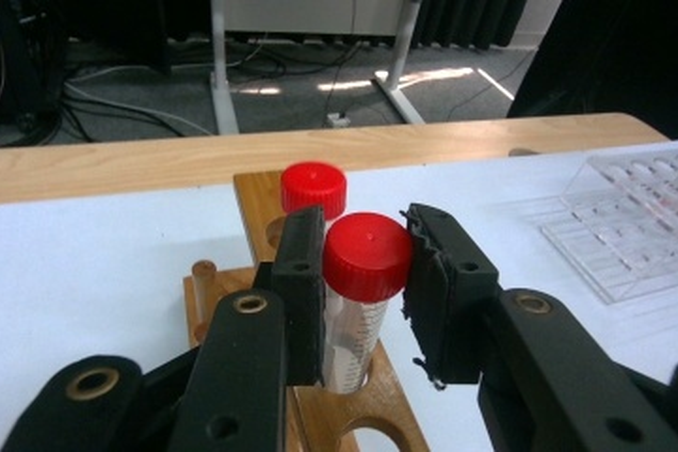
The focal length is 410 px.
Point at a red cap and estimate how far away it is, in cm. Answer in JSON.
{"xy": [368, 240], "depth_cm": 8.9}
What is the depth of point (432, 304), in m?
0.081
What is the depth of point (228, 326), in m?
0.065
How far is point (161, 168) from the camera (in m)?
0.354
